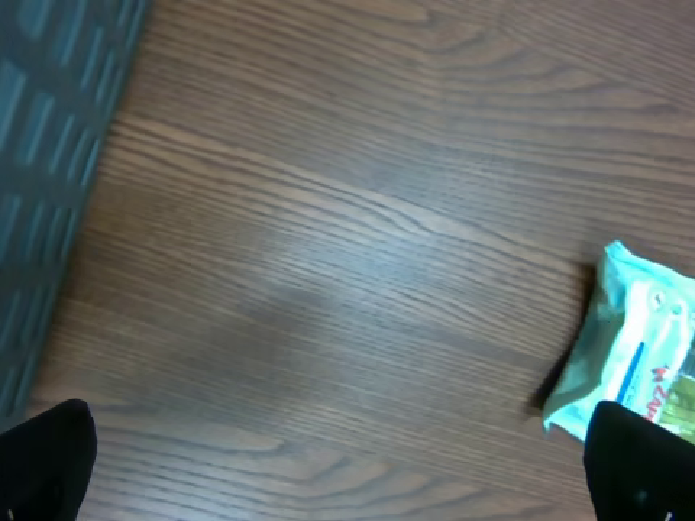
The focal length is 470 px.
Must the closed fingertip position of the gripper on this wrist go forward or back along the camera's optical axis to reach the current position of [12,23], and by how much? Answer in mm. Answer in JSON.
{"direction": "forward", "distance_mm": 31}

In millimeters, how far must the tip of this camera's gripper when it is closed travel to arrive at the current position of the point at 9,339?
164

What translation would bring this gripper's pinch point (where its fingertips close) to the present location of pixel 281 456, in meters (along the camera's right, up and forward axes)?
(-0.036, -0.086, 0.190)

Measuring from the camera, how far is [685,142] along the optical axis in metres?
0.33

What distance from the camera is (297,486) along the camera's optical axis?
28.7 centimetres

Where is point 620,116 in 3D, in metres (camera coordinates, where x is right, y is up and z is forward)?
(0.183, 0.097, 0.319)

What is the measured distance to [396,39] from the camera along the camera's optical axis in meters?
0.30

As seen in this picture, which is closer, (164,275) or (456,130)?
(164,275)

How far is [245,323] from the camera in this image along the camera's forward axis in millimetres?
282

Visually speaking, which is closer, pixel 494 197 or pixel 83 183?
pixel 83 183

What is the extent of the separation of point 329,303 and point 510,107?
17.2cm

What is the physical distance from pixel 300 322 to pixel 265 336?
0.02 meters

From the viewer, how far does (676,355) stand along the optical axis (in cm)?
28.7

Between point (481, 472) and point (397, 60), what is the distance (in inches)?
10.58

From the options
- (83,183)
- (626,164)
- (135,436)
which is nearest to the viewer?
(83,183)

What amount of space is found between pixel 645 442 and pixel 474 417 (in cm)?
24.0

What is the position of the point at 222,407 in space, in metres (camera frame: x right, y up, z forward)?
(-0.076, -0.088, 0.280)

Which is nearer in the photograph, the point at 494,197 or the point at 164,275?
the point at 164,275

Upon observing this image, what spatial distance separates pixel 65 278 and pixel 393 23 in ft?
0.82

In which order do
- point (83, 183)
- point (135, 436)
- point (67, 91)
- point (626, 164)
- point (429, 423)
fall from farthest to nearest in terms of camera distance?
point (626, 164)
point (429, 423)
point (135, 436)
point (83, 183)
point (67, 91)

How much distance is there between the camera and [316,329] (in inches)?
11.35

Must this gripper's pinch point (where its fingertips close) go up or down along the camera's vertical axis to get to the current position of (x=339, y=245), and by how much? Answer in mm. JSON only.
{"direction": "up", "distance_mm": 43}

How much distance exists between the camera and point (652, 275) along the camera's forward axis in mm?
288

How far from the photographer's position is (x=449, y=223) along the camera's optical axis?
301 mm

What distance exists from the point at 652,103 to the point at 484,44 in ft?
0.41

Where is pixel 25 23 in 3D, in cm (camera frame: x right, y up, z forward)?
(-9.4, 6.9, 13.2)

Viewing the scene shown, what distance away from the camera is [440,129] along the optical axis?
0.985 ft
